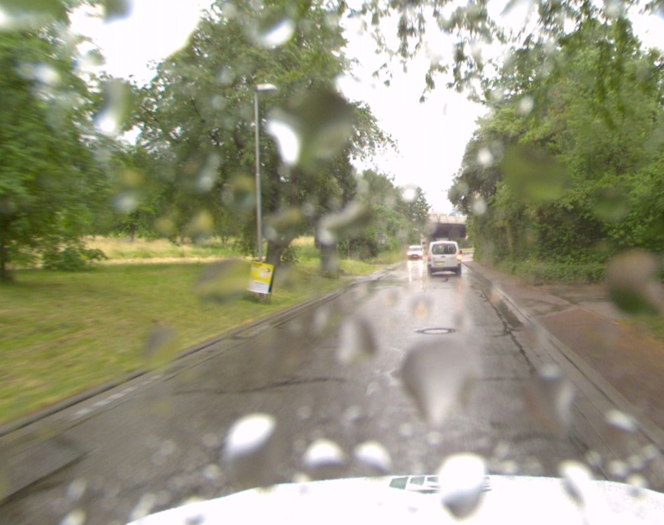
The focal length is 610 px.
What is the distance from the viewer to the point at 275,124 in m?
22.2

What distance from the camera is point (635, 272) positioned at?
64.6ft

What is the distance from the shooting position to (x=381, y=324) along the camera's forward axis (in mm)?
11858

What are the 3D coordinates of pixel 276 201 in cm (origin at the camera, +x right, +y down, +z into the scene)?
(-220, -266, 2762)

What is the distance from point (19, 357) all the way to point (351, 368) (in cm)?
455

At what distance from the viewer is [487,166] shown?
3212cm

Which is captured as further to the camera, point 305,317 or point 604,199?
point 604,199

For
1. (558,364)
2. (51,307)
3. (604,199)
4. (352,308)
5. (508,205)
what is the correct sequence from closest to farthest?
(558,364) < (51,307) < (352,308) < (604,199) < (508,205)

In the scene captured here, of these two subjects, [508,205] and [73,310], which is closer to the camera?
[73,310]

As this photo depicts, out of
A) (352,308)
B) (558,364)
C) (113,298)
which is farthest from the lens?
(352,308)

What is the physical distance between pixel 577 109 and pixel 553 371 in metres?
20.5

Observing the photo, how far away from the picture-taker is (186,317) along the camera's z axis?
13.8m

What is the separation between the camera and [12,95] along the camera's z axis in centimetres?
1214

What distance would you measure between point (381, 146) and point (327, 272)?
6876 millimetres

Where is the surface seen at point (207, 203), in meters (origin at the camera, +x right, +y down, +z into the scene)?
(-5.11, -2.58, 27.86)

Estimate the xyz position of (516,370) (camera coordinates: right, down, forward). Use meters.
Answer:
(2.22, 1.28, 7.07)

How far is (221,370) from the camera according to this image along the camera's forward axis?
8554mm

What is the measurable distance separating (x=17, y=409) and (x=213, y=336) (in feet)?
16.0

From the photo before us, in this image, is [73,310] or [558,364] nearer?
[558,364]

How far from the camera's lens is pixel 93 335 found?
10748 millimetres

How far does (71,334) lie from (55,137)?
4.40m

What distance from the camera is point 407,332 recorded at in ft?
35.1

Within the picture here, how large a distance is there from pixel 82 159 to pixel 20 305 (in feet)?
12.9
